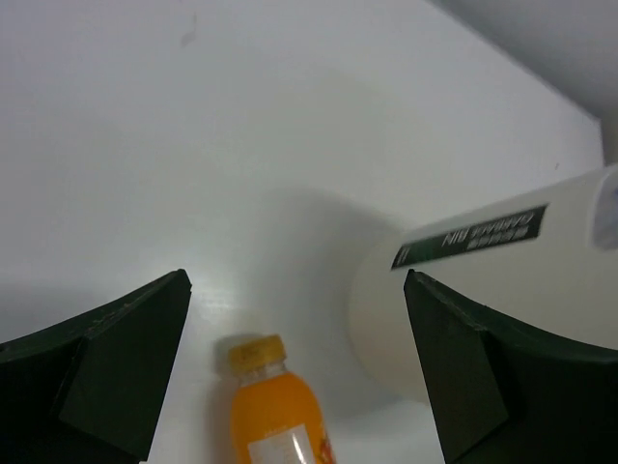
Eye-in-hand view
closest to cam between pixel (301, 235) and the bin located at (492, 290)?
the bin located at (492, 290)
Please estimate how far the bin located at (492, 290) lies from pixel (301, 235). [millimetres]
167 mm
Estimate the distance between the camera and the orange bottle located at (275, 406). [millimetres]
237 mm
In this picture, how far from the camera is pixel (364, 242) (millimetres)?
368 mm
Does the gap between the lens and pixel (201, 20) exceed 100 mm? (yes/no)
yes
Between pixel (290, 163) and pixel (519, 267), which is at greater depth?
pixel (290, 163)
